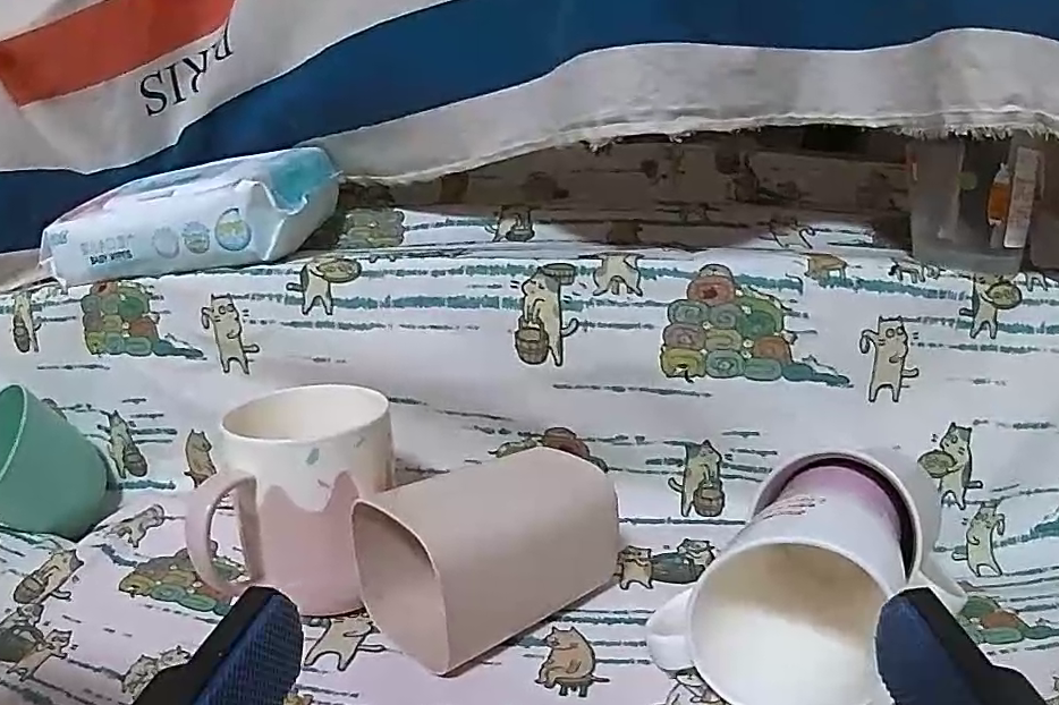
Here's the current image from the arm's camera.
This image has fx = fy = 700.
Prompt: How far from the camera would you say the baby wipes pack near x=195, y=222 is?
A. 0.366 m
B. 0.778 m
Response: A. 0.366 m

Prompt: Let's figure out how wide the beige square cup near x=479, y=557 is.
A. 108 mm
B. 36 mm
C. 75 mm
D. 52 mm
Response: C. 75 mm

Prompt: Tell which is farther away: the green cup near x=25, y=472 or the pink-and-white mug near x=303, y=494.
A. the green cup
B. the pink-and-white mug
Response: A. the green cup

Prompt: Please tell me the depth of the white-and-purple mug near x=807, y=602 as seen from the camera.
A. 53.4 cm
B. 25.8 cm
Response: B. 25.8 cm

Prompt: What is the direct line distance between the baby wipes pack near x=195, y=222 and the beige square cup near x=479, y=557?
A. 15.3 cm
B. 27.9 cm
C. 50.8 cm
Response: B. 27.9 cm

